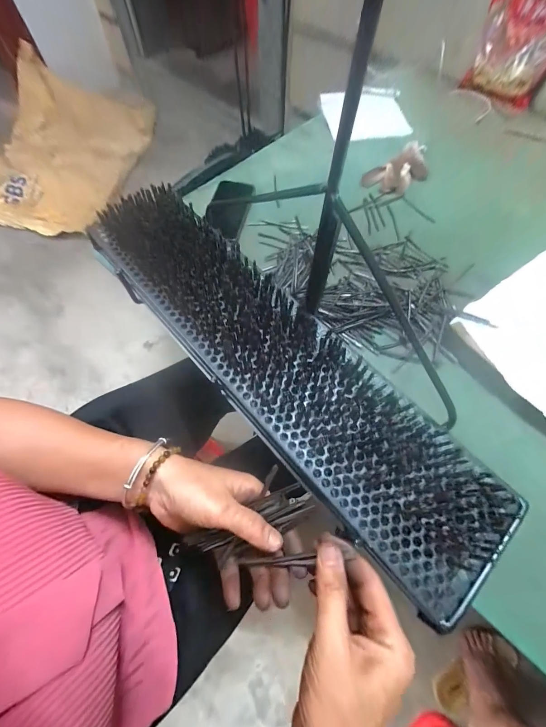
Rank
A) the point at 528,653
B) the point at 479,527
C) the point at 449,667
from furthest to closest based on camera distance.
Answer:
the point at 449,667
the point at 528,653
the point at 479,527

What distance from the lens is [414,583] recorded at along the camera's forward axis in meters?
0.244

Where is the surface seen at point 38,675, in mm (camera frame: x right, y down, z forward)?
(-131, 175, 160)

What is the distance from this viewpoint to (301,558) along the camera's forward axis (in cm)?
22.7

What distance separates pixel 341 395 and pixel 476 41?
3.706 feet

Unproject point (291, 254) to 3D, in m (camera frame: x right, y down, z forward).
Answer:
(0.033, -0.196, 0.512)

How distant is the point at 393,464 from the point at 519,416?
0.810ft

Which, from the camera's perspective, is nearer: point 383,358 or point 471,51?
point 383,358

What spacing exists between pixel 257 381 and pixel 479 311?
1.302 feet

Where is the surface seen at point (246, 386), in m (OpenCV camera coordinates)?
(-0.030, 0.026, 0.317)

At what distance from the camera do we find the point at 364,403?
30.5 centimetres

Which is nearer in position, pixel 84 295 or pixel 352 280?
pixel 352 280

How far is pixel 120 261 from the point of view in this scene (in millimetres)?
392

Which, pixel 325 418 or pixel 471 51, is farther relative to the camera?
pixel 471 51

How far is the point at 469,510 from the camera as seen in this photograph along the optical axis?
0.858ft

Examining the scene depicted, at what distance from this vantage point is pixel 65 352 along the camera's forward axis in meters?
1.178

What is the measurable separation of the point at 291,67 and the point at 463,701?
2.153 metres

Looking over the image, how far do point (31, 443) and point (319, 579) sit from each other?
277 millimetres

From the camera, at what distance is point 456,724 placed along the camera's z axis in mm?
681

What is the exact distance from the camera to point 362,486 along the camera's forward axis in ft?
0.900

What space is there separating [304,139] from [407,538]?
0.808 metres

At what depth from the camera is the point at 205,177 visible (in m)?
0.614

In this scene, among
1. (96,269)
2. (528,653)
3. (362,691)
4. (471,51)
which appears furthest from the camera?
(96,269)
